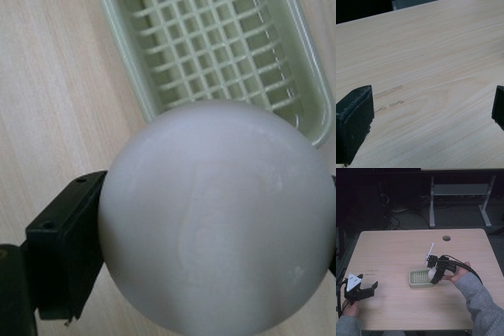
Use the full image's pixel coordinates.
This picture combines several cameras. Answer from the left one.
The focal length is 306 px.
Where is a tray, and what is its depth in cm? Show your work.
Location: (220, 56)
Edge pixels: (129, 73), (322, 73)
Size in the image = 322 - 129 = 193 px
True size ≈ 8.9 cm
Distance = focal length · true size / size in the image = 306 · 8.9 / 193 = 14.1 cm
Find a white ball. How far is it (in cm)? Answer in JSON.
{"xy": [219, 213], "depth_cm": 6.9}
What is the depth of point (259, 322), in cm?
7.3
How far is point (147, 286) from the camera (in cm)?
7.5
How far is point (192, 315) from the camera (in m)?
0.07
